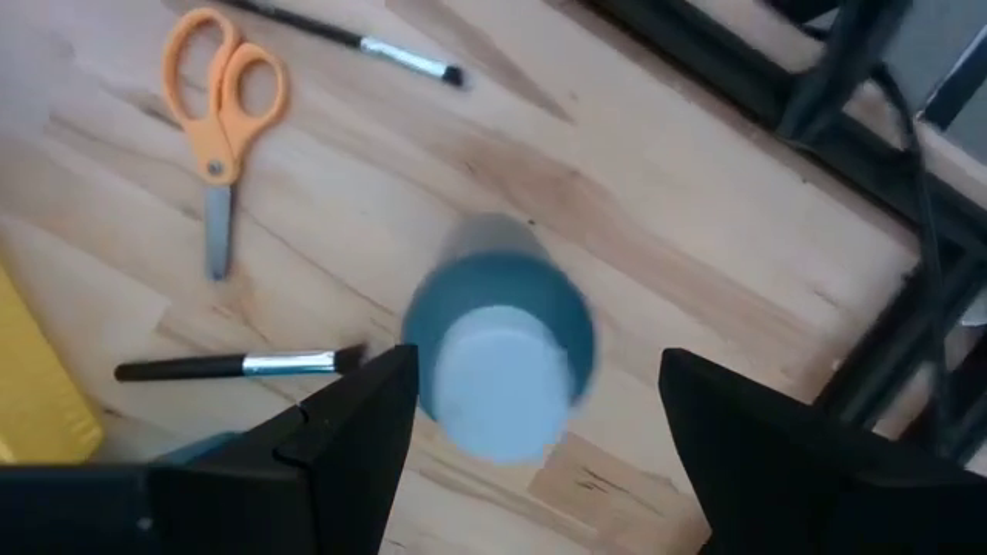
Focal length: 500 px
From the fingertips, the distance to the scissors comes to 8 inches.
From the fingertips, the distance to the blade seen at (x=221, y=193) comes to 8 inches.
